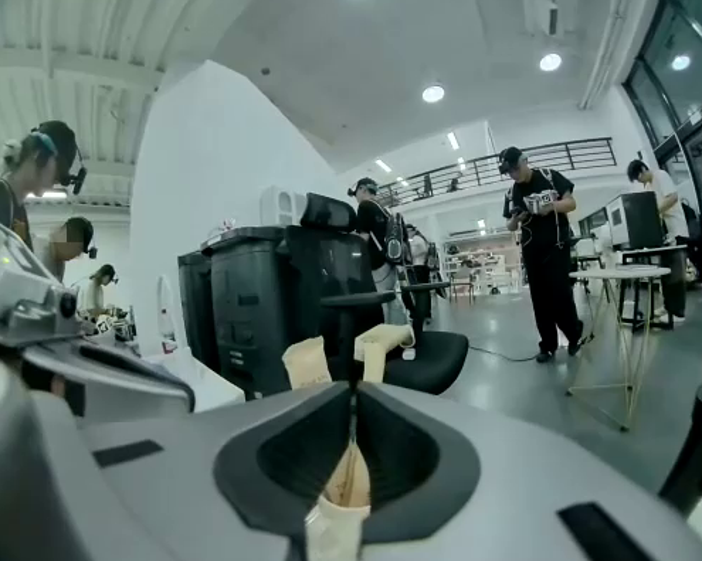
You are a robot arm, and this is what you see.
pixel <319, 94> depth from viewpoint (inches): 173.2
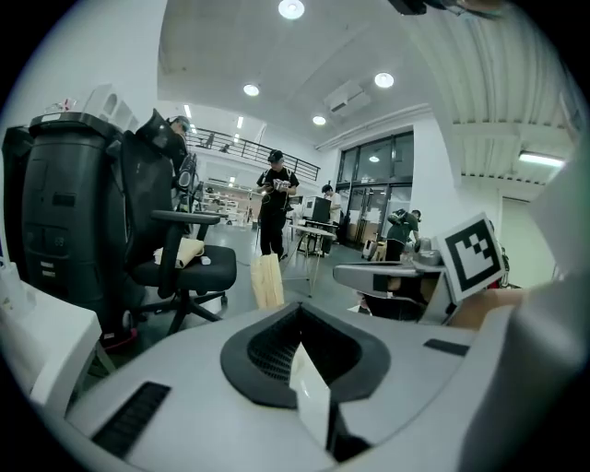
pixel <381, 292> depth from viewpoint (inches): 5.1
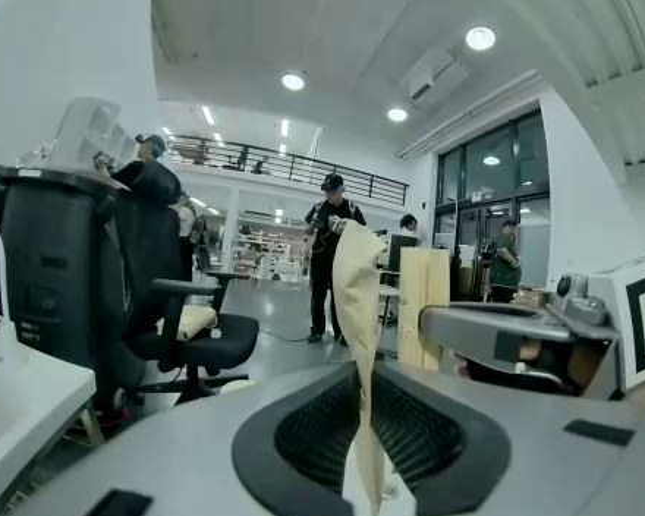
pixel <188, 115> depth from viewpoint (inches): 214.6
